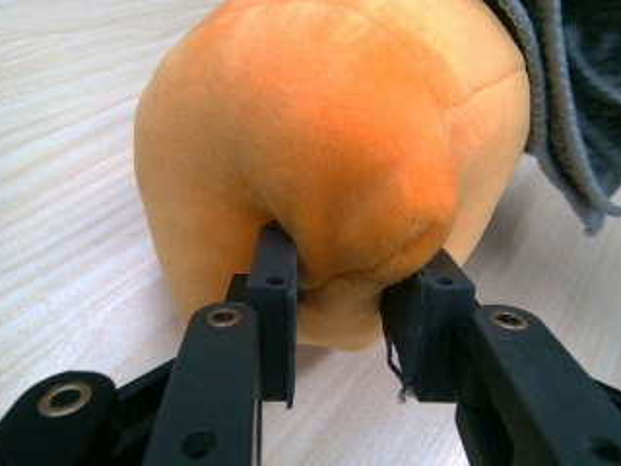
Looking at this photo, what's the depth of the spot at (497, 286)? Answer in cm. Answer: The distance between the lens and the spot at (497, 286) is 20.4 centimetres.
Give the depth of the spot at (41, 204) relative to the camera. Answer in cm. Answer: From the viewpoint of this photo, the spot at (41, 204) is 17.1 centimetres away.
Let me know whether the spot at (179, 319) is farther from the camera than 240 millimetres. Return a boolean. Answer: False
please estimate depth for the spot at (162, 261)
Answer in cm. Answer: The estimated depth of the spot at (162, 261) from the camera is 12.3 centimetres.
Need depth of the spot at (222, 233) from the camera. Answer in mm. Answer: The distance between the lens and the spot at (222, 233) is 99 millimetres.
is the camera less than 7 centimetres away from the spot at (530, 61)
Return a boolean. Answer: False
